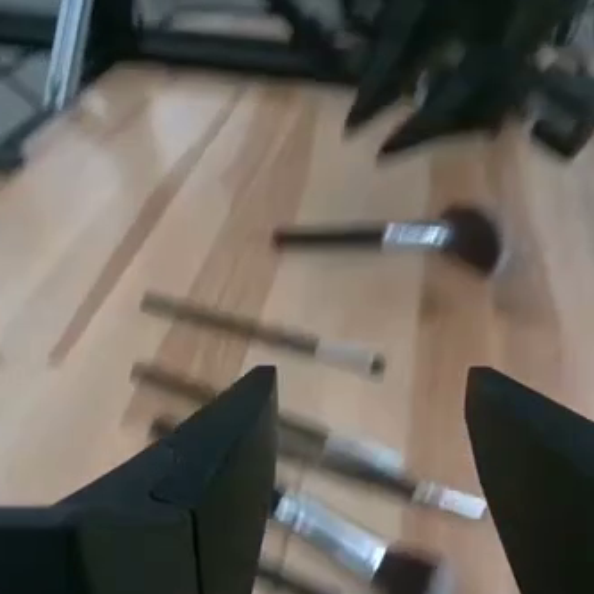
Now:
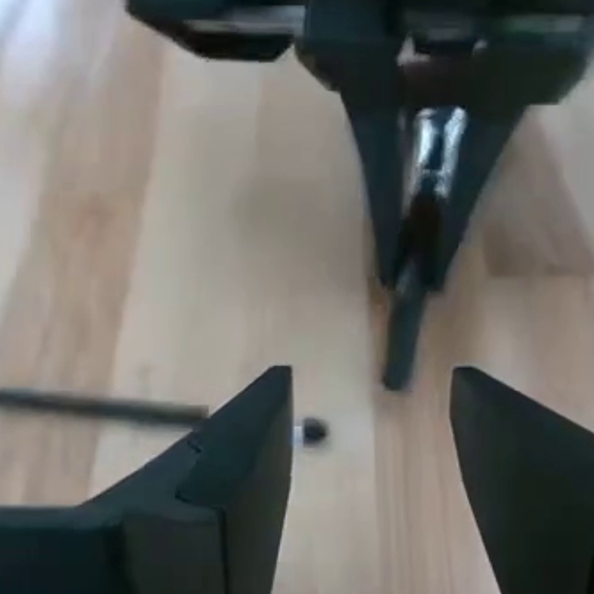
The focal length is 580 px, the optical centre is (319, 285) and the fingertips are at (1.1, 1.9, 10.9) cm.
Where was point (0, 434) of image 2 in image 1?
[190, 333]
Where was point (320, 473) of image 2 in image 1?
[379, 397]
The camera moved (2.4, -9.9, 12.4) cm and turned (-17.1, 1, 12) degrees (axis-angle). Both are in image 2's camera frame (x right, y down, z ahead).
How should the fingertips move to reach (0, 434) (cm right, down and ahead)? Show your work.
Same point in image 1: (190, 333)
Lens distortion: small
Without the rotation = (190, 333) rotated by (17.1, -1, -12) degrees = (172, 187)
Disparity in y = 187 − 434 = -247 px
Pixels from centre = 187 − 285 = -98 px
Depth = (focal length × move down − pixels from centre × move ahead) ÷ disparity = (580 × (-9.9) − (-98) × 12.4) ÷ (-247) = (-5742 − (-1215.2)) ÷ (-247) = -4526.8 ÷ (-247) = 18.3 cm
Right of the camera ≈ -10.2 cm
Down from the camera ≈ 4.8 cm
From the fingertips = (right, down, depth) − fingertips = (-10.2, 4.8, 18.3) − (1.1, 1.9, 10.9) = (-11.3, 2.9, 7.4) cm
Is that point where the fingertips would close? no
